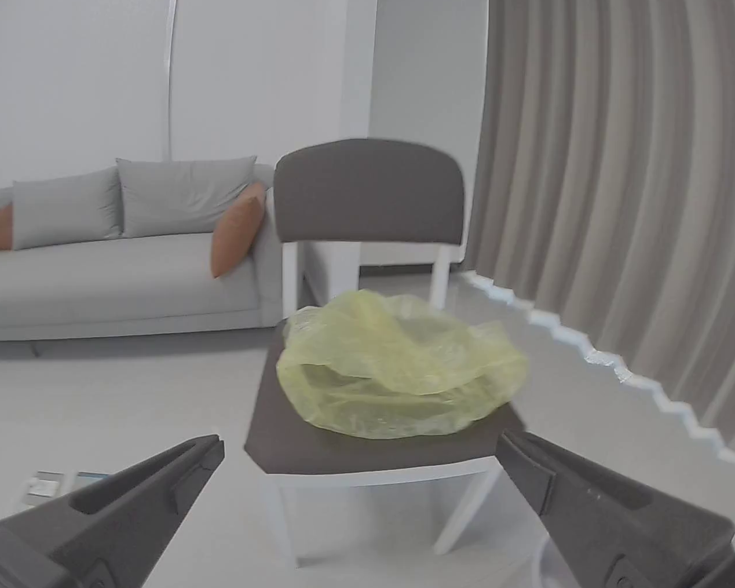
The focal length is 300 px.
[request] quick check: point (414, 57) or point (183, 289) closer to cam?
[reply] Point (183, 289), I think.
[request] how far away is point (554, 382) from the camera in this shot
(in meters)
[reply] Maybe 1.17 meters.
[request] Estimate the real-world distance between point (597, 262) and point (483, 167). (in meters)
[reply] Straight line: 1.11 meters.
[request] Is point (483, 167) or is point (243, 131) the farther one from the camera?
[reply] Farther: point (483, 167)
